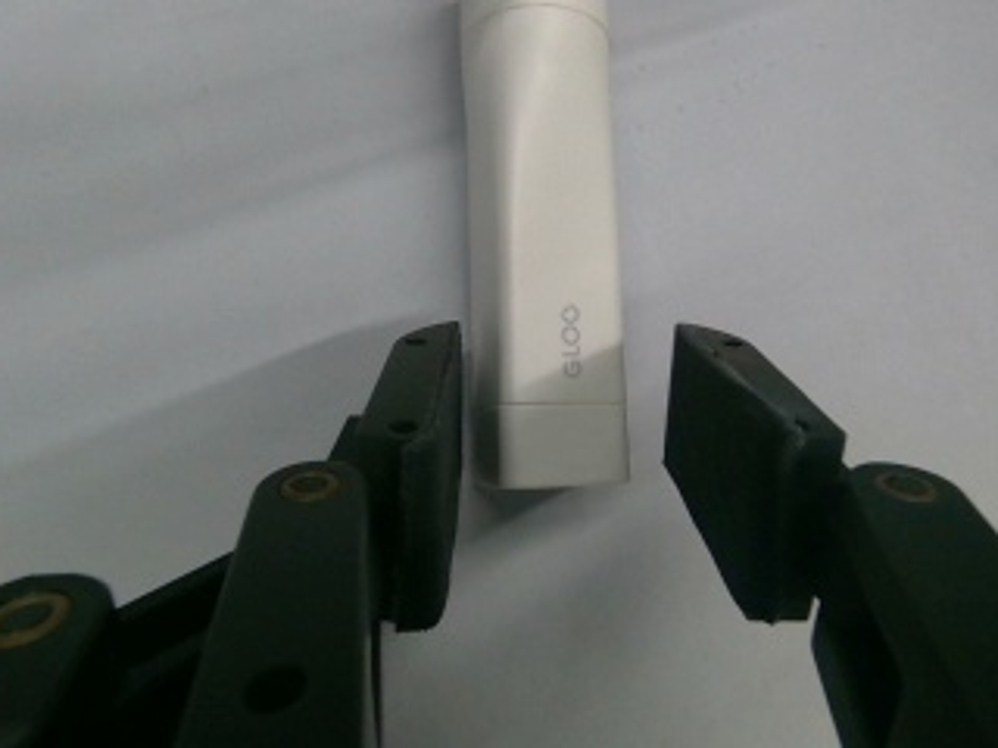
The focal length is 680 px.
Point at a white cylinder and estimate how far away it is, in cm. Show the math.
Pixel: (547, 278)
Edge pixels: (471, 245), (614, 241)
Apparent size = sqrt((614 - 471)**2 + (245 - 241)**2) = 143 px
Physical size ~ 2.0 cm
Depth = focal length * physical size / apparent size = 680 * 2.0 / 143 = 9.5 cm
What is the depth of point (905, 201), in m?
0.149
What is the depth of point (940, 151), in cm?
15.5
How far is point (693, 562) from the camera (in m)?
0.121
